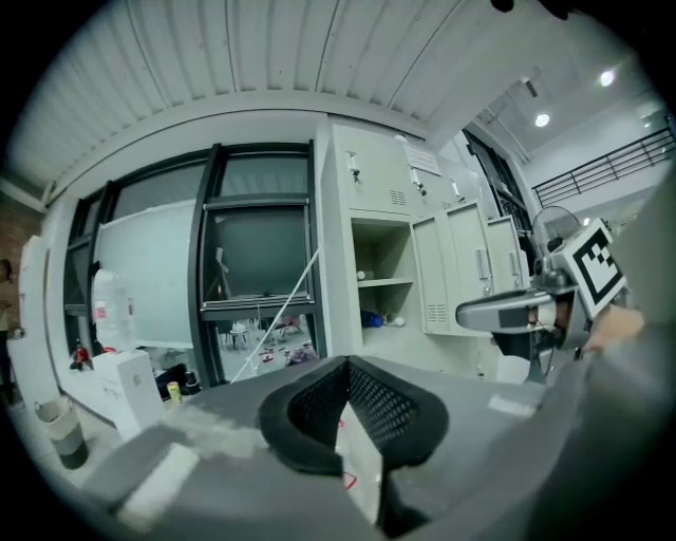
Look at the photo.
<question>Distance of the point at (209,265) from the lens?
[a] 4.506 m [b] 1.050 m [c] 2.175 m</question>
<answer>b</answer>
<question>Depth check: which is nearer the camera, the point at (481,206) or the point at (331,360)?
[a] the point at (331,360) [b] the point at (481,206)</question>
<answer>a</answer>
<question>how far between the point at (331,360) and the point at (209,265)
[a] 13.512 m [b] 6.378 m [c] 3.010 m [d] 1.421 m</question>
<answer>d</answer>
